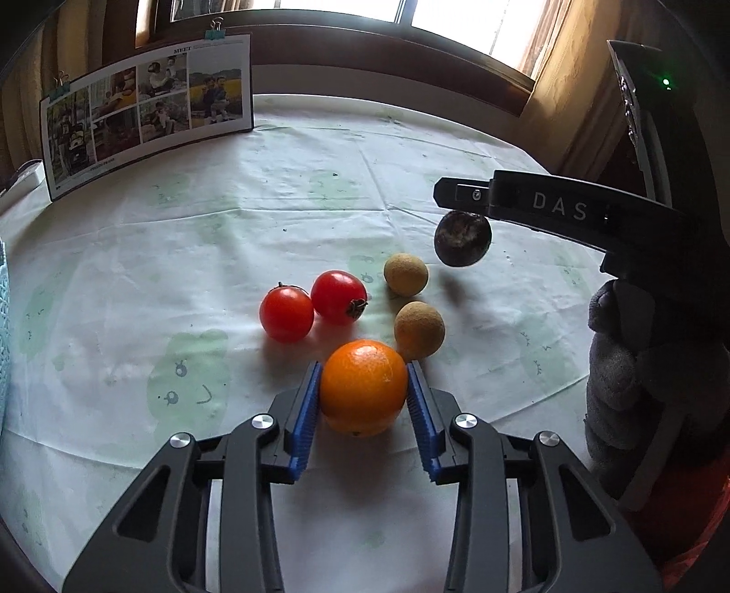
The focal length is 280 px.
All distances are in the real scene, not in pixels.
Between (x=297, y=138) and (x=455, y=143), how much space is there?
0.879 ft

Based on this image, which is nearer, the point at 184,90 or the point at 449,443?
the point at 449,443

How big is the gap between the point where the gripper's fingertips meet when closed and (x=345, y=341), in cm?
2.1

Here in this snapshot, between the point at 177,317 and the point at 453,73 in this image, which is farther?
the point at 453,73

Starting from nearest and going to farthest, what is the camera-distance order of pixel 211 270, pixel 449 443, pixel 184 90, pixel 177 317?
pixel 449 443 < pixel 177 317 < pixel 211 270 < pixel 184 90

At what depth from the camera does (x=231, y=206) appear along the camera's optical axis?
0.631 ft

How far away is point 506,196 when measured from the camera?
8.7 cm

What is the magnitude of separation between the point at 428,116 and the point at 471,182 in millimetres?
395

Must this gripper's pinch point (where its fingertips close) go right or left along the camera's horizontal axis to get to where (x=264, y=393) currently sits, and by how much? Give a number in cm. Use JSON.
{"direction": "left", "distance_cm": 4.5}

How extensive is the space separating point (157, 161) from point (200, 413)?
0.284 m

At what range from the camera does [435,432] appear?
0.243ft

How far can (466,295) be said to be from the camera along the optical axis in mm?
183

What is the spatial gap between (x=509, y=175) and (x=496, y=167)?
36.9 centimetres

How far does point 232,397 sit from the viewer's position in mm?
114

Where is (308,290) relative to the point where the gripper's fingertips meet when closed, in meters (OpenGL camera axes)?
(-0.031, 0.040, -0.030)

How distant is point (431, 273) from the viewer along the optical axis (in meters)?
0.189

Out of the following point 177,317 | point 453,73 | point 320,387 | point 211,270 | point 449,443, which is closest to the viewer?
point 449,443

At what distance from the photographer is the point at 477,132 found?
1.516 feet

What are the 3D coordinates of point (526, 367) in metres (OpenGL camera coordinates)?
(0.107, -0.044, -0.157)

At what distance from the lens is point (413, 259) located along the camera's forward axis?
0.163 metres

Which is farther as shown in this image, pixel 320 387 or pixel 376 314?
pixel 376 314

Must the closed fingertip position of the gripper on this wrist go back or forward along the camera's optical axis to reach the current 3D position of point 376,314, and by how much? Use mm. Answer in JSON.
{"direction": "forward", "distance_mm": 29}

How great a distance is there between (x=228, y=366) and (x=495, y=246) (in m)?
0.228

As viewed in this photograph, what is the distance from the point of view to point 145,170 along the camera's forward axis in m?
0.210

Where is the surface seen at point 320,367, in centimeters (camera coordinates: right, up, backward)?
(-1.7, -2.9, -11.4)

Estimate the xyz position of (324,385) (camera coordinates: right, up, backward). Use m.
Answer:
(-0.015, -0.033, -0.105)

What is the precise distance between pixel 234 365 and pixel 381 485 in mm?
88
